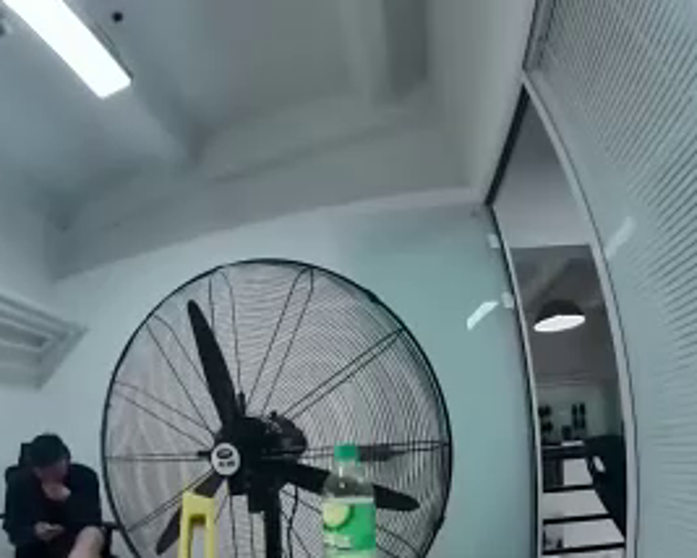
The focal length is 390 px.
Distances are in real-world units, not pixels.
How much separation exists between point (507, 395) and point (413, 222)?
1.10m

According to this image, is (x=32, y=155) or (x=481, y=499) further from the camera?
(x=32, y=155)

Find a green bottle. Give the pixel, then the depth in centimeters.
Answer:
[345, 546], 38.9 centimeters

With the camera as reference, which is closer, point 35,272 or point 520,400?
point 520,400

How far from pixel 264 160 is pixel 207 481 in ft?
8.40

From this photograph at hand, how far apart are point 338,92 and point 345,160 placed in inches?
25.96

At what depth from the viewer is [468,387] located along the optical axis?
211.6 cm

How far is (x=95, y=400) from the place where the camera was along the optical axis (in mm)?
2186

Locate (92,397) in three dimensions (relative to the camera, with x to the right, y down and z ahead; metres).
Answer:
(-1.691, 0.728, 2.200)

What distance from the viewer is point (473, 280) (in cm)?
237.4

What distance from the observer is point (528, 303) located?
219.2 cm

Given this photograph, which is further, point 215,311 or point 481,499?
point 481,499

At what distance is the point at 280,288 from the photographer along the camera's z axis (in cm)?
77.8

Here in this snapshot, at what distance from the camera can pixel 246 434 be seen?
71.7 centimetres

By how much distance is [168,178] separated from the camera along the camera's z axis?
116.49 inches

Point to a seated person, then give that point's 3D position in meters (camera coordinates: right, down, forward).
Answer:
(45, 517), at (-1.367, 1.061, 1.227)

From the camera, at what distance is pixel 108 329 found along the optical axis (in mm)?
2419

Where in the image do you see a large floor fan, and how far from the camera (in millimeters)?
[275,439], 720 millimeters

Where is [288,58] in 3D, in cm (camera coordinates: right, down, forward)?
(-31.1, -150.5, 273.9)

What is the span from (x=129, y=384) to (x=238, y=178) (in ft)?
7.52
